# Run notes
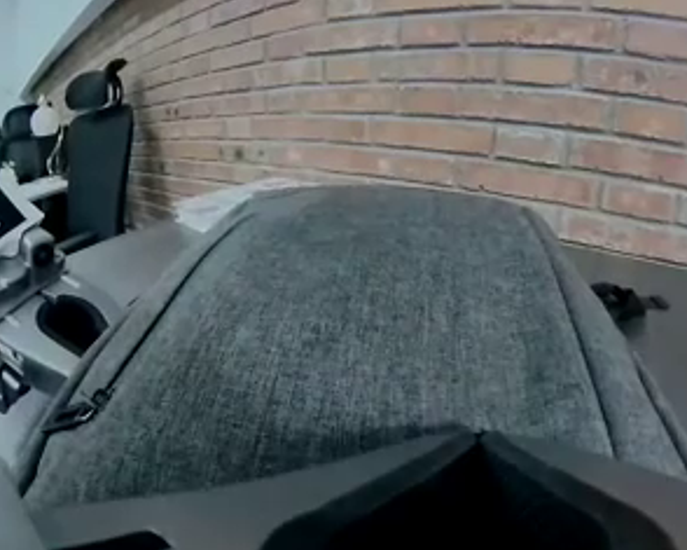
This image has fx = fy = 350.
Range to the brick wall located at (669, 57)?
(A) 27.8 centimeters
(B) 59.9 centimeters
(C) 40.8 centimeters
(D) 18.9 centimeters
(A) 27.8 centimeters
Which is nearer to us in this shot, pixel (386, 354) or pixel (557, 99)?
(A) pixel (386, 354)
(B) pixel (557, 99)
(A) pixel (386, 354)
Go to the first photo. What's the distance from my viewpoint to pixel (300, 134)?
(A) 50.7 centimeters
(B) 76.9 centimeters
(B) 76.9 centimeters
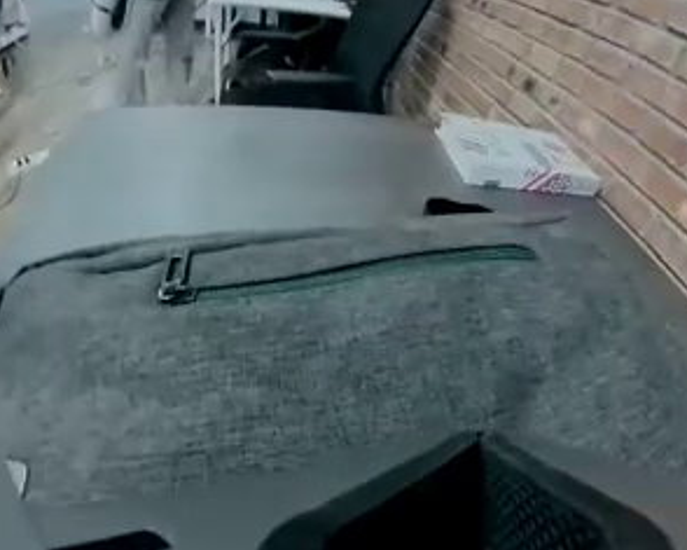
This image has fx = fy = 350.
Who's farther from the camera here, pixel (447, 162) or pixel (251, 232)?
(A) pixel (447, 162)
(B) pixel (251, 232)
(A) pixel (447, 162)
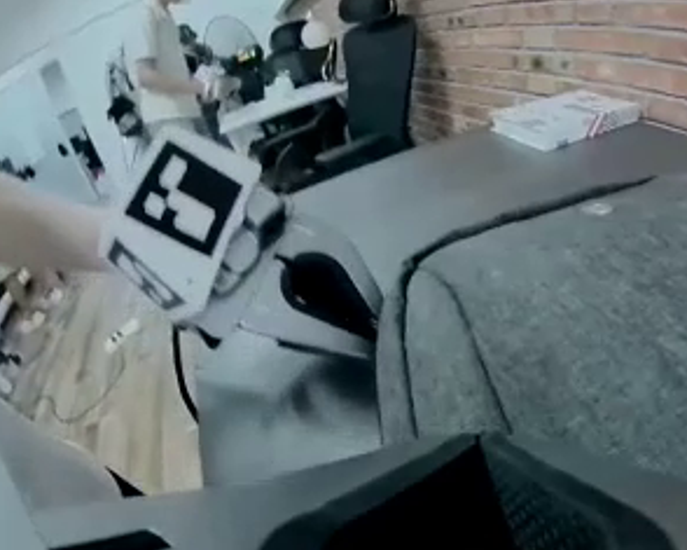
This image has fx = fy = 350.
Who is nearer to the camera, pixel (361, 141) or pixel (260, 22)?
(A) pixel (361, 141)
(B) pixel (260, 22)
(A) pixel (361, 141)
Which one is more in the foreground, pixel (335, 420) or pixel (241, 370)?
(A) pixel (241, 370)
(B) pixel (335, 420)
(B) pixel (335, 420)
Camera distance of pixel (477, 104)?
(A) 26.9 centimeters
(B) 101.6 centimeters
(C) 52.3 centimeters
(B) 101.6 centimeters
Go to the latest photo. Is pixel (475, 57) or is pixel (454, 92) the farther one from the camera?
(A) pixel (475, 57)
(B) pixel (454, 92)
(B) pixel (454, 92)
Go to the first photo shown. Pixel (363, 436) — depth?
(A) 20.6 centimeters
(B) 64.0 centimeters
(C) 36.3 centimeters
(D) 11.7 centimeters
(D) 11.7 centimeters
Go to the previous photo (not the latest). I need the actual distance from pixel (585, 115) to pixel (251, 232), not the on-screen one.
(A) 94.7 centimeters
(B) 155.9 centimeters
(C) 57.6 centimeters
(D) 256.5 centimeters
(C) 57.6 centimeters
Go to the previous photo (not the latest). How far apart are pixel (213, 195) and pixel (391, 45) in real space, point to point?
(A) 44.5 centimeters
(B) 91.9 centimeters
(B) 91.9 centimeters
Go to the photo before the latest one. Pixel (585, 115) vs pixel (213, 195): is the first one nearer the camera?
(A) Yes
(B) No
(B) No
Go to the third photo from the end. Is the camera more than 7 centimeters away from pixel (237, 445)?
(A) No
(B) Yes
(B) Yes
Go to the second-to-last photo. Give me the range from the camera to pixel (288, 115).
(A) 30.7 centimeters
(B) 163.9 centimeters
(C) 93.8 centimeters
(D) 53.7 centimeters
(D) 53.7 centimeters
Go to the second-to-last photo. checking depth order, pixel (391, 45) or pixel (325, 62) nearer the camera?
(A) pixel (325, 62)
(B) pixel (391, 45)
(B) pixel (391, 45)
